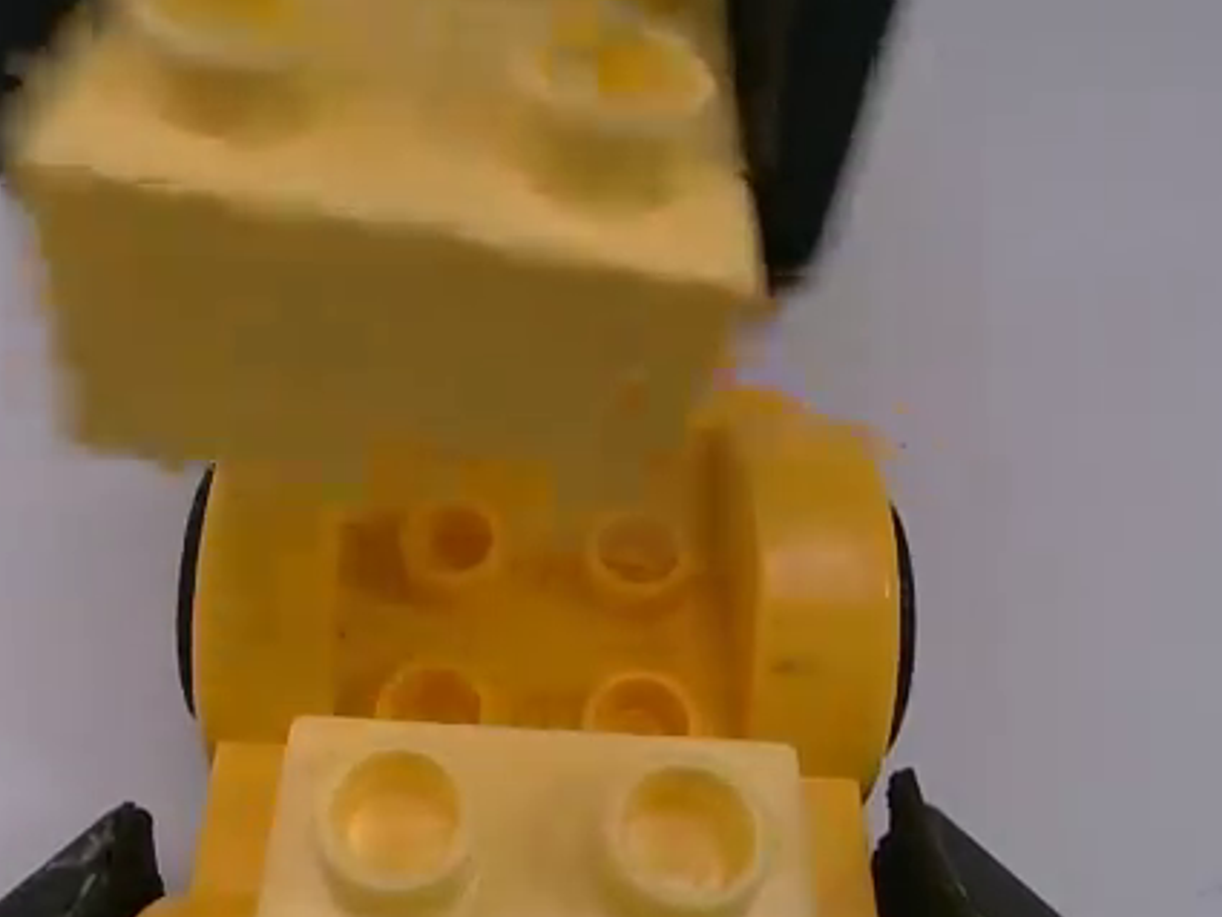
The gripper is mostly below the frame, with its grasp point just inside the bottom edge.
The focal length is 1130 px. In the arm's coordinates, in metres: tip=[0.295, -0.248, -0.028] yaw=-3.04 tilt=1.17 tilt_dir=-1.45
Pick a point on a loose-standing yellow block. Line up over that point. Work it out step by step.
Loose-standing yellow block: pixel (378, 320)
Going straight down, the gripper lands at: (490, 878)
Gap right in the picture ≈ -0.002 m
Gap up in the picture ≈ 0.005 m
Picture right, in the arm's axes = (cos(yaw), sin(yaw)) = (cos(-3.04), sin(-3.04)) = (-0.995, -0.101)
Picture up, in the arm's axes = (-sin(yaw), cos(yaw)) = (0.101, -0.995)
Move = gap right × picture right + gap up × picture up = -0.002 × (-0.995, -0.101) + 0.005 × (0.101, -0.995) = (0.002, -0.005) m
Target = tip + move = (0.295, -0.248) + (0.002, -0.005) = (0.297, -0.253) m
Length of the move = √(0.002² + (-0.005)²) = 0.005 m
Already lined up (within 0.02 m)? 0.005 < 0.02, so yes
